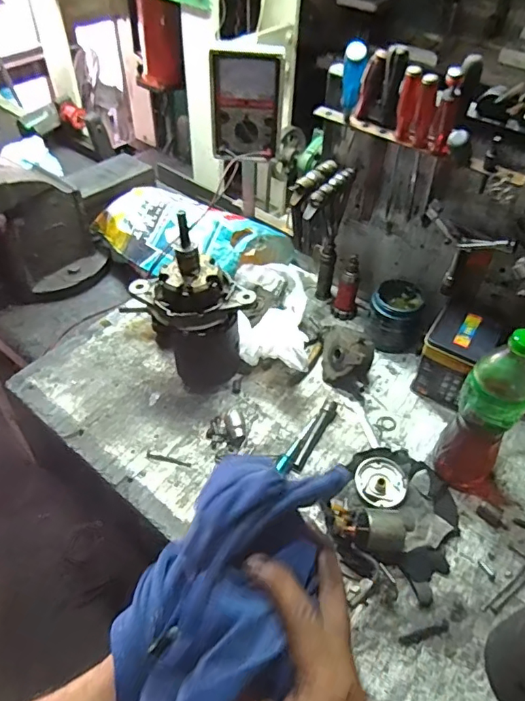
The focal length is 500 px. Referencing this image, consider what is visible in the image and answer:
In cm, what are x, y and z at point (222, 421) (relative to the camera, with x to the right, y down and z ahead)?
(-6.4, 11.3, 78.6)

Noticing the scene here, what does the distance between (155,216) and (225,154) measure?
21.2 cm

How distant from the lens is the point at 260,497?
12.60 inches

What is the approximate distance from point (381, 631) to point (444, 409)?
0.36 m

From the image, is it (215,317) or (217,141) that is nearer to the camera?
(215,317)

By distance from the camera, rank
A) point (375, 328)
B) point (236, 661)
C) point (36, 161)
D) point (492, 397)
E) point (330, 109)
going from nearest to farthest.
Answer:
point (236, 661) → point (492, 397) → point (330, 109) → point (375, 328) → point (36, 161)

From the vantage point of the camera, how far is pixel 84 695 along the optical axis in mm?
327

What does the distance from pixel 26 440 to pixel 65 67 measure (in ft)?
3.93

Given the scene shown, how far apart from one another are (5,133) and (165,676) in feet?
5.71

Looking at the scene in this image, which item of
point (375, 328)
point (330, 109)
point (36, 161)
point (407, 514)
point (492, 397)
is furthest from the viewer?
point (36, 161)

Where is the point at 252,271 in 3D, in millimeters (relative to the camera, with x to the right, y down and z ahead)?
(-18, -146, 916)

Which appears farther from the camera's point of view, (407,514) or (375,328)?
(375,328)

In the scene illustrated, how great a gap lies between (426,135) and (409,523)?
53.0cm

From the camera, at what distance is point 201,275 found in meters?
0.73

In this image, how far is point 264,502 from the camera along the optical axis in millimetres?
321

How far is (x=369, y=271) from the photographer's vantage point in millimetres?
948

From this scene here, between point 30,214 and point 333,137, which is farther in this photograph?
point 30,214

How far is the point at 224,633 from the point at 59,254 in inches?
35.43

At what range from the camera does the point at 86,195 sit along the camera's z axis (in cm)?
102.3

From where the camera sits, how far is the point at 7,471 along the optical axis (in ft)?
5.48

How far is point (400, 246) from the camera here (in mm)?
865

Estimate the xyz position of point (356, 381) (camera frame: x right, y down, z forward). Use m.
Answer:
(0.156, 0.051, 0.820)

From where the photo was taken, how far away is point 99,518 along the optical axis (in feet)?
4.97
